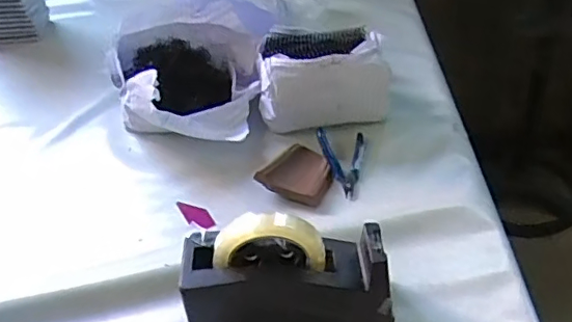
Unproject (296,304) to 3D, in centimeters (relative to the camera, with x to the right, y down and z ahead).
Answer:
(1.0, 13.9, 56.9)

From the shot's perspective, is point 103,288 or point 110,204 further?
point 110,204

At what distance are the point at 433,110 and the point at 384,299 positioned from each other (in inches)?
17.09

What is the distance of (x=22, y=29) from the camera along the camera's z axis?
47.09 inches

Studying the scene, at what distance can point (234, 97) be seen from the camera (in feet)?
2.933

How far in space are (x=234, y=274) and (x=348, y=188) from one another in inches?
10.44

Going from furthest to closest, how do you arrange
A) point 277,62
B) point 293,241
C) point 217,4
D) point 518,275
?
1. point 217,4
2. point 277,62
3. point 518,275
4. point 293,241

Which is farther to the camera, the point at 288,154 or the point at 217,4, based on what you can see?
the point at 217,4

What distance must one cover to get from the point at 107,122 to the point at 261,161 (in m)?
0.282

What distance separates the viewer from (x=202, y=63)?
949 millimetres

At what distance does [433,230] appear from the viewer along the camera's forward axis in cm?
70.3

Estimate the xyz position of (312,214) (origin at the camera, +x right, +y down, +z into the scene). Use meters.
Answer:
(0.034, 0.067, 0.742)

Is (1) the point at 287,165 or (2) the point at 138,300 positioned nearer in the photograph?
(2) the point at 138,300

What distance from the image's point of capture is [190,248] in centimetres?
58.7

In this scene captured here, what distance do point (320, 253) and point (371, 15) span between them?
2.548ft

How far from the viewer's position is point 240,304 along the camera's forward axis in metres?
0.564

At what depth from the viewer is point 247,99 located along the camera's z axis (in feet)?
2.887

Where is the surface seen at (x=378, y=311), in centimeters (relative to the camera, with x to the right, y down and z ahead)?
(9.0, 14.7, 57.7)

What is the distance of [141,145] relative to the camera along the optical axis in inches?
34.89

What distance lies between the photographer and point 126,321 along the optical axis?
0.633m

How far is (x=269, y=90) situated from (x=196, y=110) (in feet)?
0.354

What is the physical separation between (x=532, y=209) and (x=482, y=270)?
1.357 metres

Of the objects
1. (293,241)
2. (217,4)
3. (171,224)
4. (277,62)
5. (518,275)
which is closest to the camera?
(293,241)
